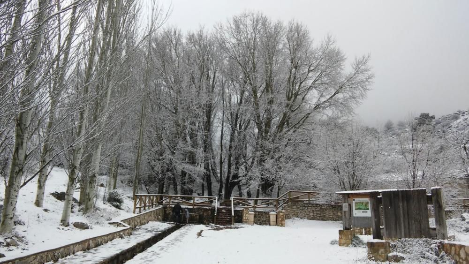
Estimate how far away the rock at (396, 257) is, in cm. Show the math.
Endpoints: (387, 257), (404, 257)
Actual span ~ 33.7 cm
Apparent span = 404 - 387 = 17 px
Focal length ~ 280 px
Distance from the camera = focal length * actual span / apparent span = 280 * 33.7 / 17 = 555.1 cm
